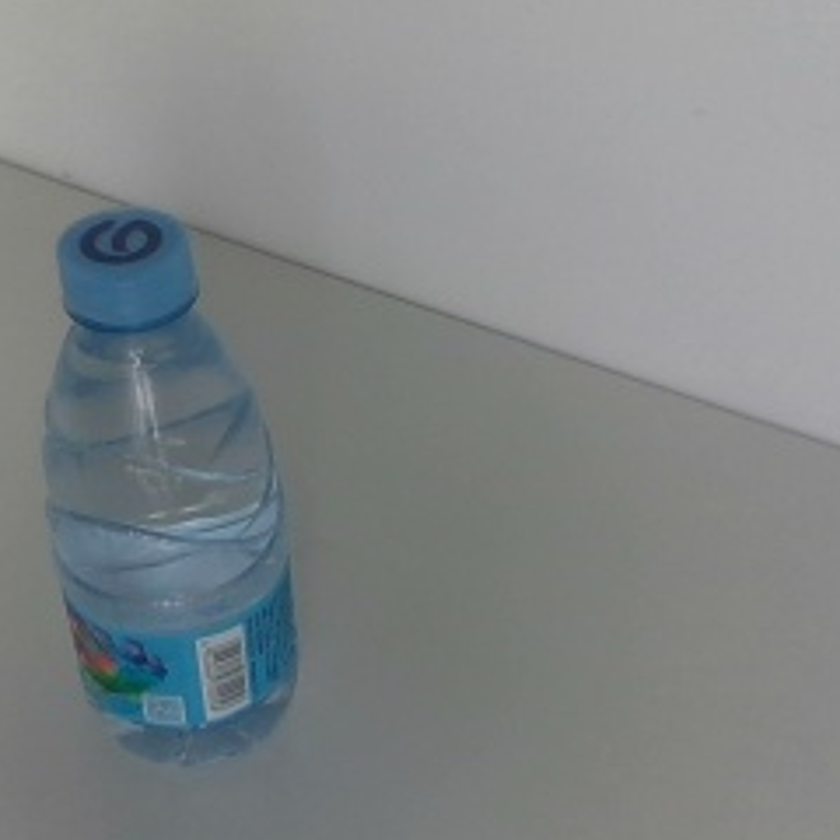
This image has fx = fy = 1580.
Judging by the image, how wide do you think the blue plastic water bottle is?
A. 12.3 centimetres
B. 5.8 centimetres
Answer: B. 5.8 centimetres
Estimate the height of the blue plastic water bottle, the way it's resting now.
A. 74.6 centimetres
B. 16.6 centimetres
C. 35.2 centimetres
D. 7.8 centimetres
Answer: B. 16.6 centimetres
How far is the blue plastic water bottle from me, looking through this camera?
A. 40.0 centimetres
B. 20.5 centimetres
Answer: A. 40.0 centimetres
